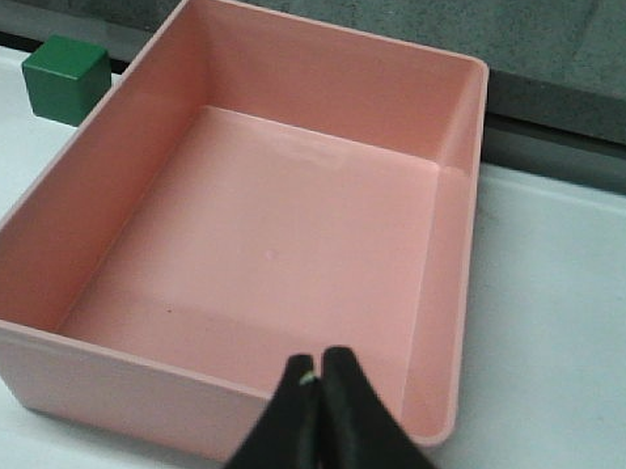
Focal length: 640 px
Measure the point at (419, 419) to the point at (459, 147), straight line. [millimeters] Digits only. 229
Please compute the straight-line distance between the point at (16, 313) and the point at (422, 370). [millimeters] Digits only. 225
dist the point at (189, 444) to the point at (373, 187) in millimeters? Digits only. 255
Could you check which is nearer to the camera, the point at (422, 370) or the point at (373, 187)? point at (422, 370)
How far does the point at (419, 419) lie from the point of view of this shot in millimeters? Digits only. 330
